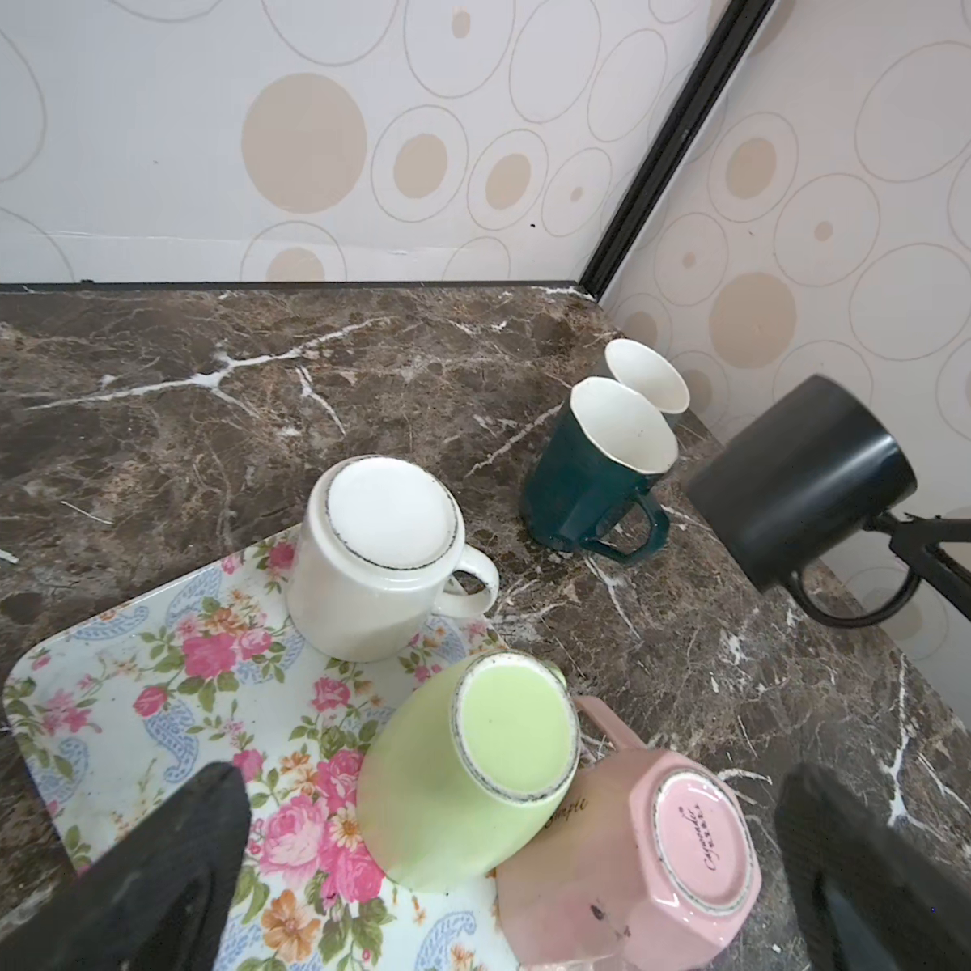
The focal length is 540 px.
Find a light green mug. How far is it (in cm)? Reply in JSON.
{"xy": [472, 756], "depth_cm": 20.4}
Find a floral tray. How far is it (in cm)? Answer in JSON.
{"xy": [187, 679], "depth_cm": 27.1}
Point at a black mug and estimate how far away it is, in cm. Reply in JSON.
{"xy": [807, 480], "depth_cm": 26.5}
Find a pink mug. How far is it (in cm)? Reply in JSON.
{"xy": [634, 881], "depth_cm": 20.3}
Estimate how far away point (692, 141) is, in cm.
65.6
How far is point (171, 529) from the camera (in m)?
0.315
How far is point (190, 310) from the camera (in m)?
0.421
